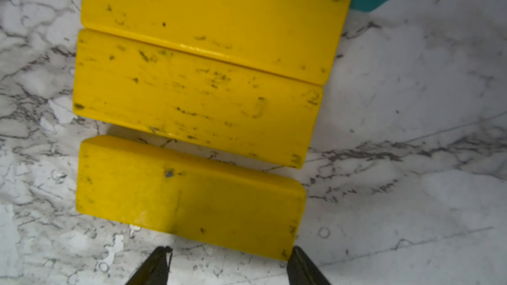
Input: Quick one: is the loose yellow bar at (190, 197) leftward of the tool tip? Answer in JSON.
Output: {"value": true}
